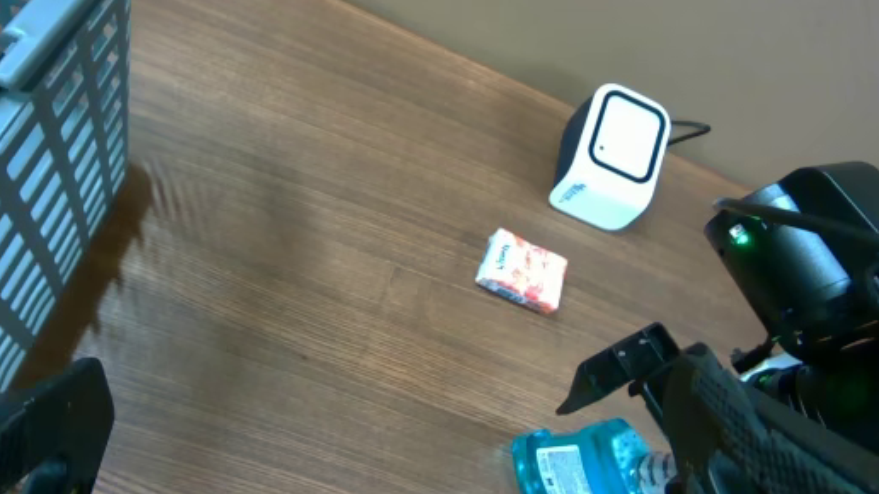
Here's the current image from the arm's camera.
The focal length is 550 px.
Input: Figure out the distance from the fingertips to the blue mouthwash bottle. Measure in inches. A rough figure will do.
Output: around 12in
